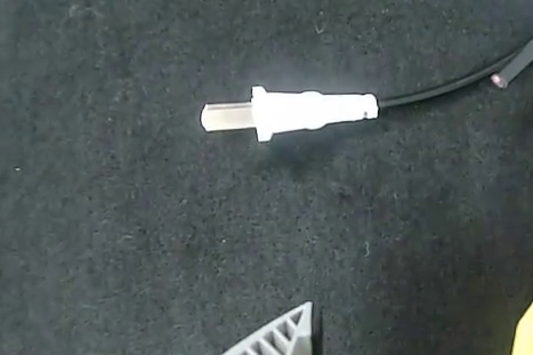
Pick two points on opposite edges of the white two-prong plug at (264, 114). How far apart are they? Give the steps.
True size ≈ 4.8 cm
Endpoints: (203, 110), (355, 120)
Size in pixels = √((355 - 203)² + (120 - 110)²) = 152 px
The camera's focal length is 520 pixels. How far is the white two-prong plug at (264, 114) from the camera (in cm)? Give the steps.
Depth = focal length · true size / size in pixels = 520 · 4.8 / 152 = 16.4 cm
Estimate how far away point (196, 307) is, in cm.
16.6
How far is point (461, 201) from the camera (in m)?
0.17
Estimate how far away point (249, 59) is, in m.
0.17
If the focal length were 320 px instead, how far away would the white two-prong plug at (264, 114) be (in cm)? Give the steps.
Depth = focal length · true size / size in pixels = 320 · 4.8 / 152 = 10.1 cm
